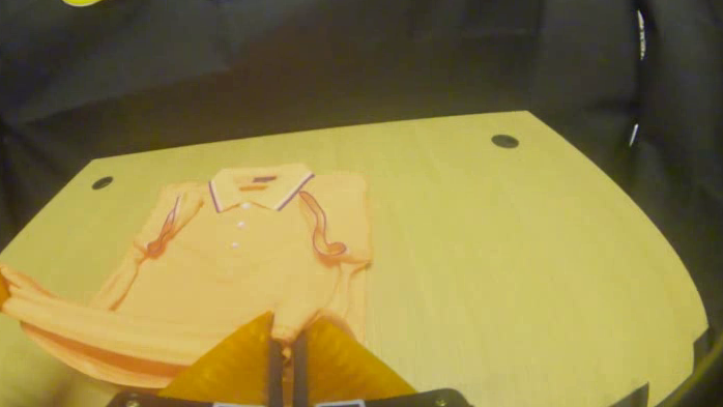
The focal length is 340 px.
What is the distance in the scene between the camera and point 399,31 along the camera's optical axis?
54.9cm

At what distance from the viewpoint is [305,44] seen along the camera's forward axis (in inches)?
21.63

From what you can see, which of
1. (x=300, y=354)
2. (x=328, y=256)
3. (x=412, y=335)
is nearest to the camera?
(x=300, y=354)

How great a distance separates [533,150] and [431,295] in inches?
15.85

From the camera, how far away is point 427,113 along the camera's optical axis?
27.02 inches

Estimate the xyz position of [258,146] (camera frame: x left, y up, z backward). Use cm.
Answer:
(20.7, 13.1, -64.0)

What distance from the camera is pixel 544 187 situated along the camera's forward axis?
18.57 inches

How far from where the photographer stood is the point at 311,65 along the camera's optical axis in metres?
0.58

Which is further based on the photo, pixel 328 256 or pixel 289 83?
pixel 289 83

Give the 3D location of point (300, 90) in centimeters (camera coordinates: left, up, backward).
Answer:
(11.4, 25.5, -61.8)

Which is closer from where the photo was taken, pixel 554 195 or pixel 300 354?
pixel 300 354

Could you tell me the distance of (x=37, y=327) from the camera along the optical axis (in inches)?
4.62

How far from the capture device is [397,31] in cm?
54.9

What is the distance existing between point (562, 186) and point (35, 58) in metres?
1.17

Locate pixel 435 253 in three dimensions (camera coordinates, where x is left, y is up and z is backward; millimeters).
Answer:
(-91, -68, -389)

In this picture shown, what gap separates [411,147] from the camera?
0.60 meters

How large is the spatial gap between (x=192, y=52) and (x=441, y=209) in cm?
56.4

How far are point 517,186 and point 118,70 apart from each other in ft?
2.70

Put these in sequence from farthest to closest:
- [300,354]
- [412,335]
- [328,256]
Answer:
[328,256] → [412,335] → [300,354]

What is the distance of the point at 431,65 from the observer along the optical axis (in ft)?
2.00

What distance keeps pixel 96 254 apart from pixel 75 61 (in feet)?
1.77

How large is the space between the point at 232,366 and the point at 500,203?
438 millimetres

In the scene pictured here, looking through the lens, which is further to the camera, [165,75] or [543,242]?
[165,75]
